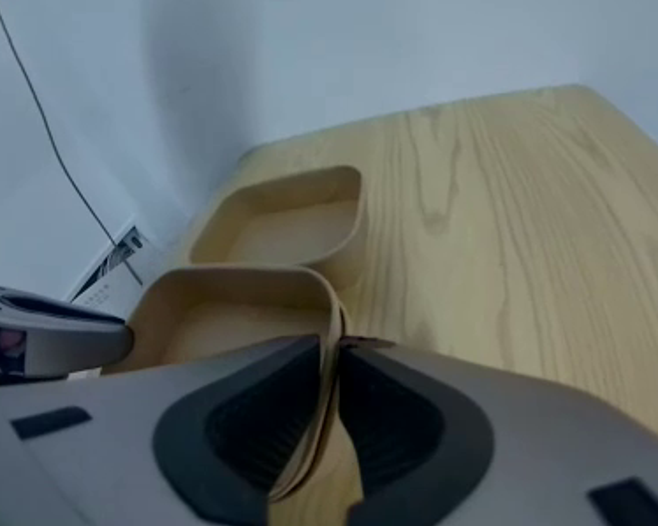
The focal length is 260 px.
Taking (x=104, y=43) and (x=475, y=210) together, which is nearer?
(x=475, y=210)

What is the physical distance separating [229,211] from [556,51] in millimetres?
477

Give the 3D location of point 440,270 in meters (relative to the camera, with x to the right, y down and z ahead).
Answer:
(0.081, 0.007, 0.187)

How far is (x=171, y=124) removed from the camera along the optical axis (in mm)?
479

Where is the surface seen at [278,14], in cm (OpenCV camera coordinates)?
(-7.4, -35.0, 27.3)

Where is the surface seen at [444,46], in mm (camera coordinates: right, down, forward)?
(158, -281, 263)

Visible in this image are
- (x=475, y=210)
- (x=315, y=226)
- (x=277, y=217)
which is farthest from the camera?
(x=277, y=217)

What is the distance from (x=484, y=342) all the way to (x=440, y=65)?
0.350 metres

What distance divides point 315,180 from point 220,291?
0.472 feet

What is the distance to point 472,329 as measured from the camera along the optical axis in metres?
0.155

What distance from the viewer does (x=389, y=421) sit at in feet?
0.274

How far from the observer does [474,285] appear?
171mm

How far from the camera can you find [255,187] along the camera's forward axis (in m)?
0.277

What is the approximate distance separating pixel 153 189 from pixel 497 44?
86.6cm

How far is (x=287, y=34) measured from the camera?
0.969 ft

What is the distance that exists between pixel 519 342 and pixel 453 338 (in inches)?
1.57

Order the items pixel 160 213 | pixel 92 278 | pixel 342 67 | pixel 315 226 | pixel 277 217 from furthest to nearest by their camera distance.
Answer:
pixel 160 213
pixel 92 278
pixel 342 67
pixel 277 217
pixel 315 226

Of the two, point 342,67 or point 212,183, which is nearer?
point 342,67

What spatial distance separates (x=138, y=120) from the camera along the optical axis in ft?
1.600

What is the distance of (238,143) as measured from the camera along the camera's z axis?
19.04 inches

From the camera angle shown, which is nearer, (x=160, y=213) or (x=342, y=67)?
(x=342, y=67)

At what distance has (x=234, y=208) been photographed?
0.935ft

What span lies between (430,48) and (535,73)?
0.157 m
